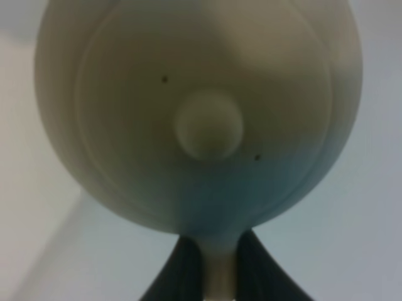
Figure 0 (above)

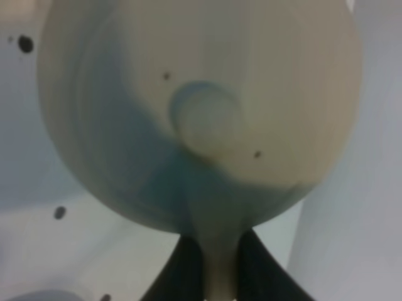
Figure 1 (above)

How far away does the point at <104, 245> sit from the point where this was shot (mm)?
223
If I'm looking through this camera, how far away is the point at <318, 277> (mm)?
455
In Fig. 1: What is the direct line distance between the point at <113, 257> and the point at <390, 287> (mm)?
315
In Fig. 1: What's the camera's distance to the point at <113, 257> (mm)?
235
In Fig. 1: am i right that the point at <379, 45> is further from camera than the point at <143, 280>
yes
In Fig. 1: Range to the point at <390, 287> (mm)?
403
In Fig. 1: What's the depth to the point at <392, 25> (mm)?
396
